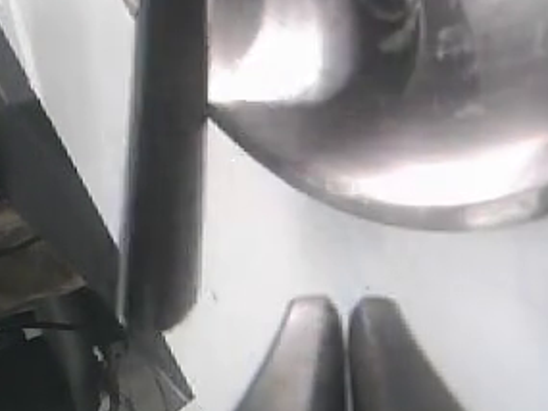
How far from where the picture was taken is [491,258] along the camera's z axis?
146 mm

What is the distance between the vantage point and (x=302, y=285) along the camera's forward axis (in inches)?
8.24

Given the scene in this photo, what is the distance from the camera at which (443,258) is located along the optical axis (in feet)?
0.517

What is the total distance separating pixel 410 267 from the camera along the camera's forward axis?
0.168m
